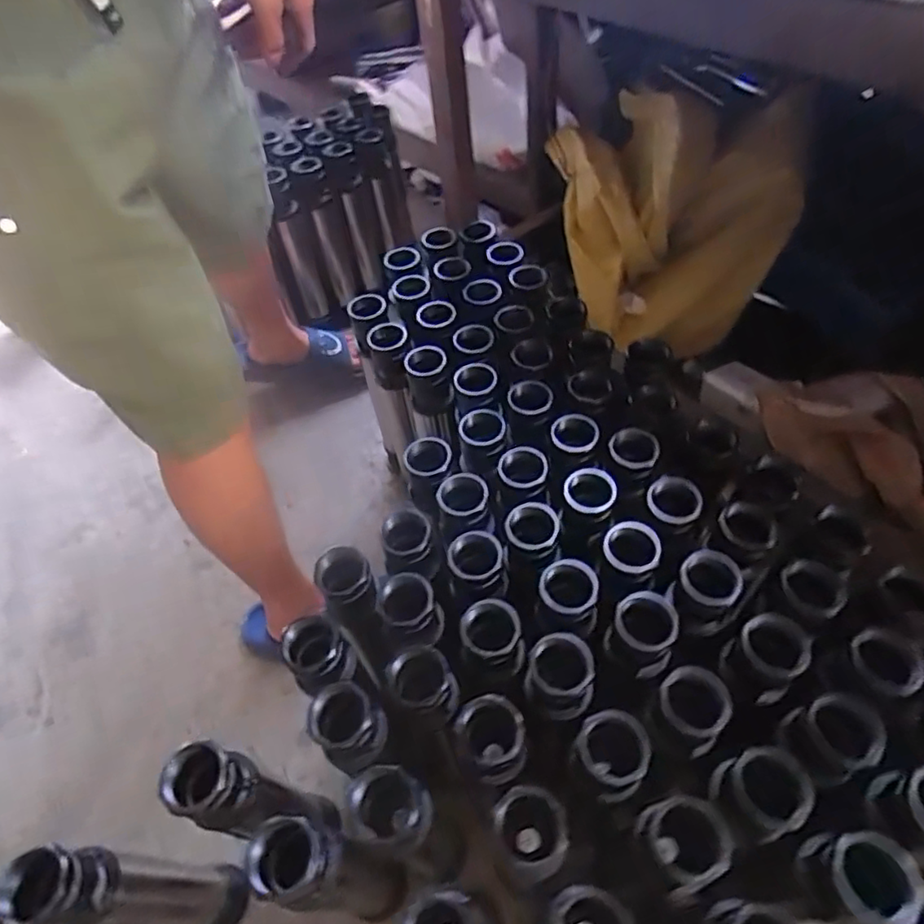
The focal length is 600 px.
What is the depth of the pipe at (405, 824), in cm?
61.3
